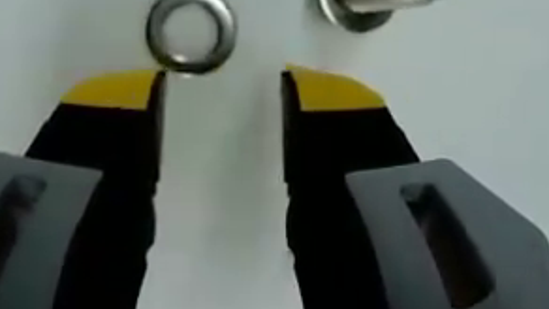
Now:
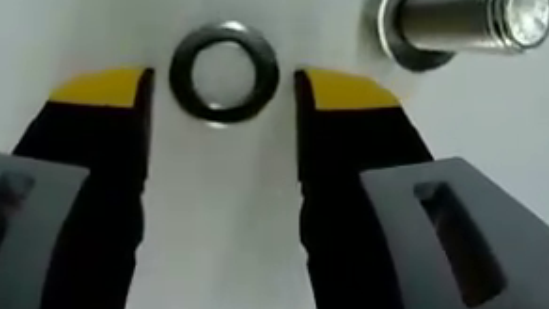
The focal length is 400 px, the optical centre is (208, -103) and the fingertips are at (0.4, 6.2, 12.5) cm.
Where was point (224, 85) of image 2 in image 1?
[189, 41]
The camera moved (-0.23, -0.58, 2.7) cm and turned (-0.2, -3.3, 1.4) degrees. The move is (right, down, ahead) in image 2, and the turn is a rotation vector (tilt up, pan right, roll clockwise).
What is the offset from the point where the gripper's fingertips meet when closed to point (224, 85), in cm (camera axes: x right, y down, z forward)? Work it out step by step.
Same point in image 1: (189, 41)
Lens distortion: too large to triangulate
Estimated depth ≈ 11.9 cm
Right of the camera ≈ 0.5 cm
Down from the camera ≈ 6.1 cm
From the fingertips = (right, down, depth) − fingertips = (0.5, 6.1, 11.9) − (0.4, 6.2, 12.5) = (0.1, -0.1, -0.6) cm
Would the fingertips close on that exact spot? yes
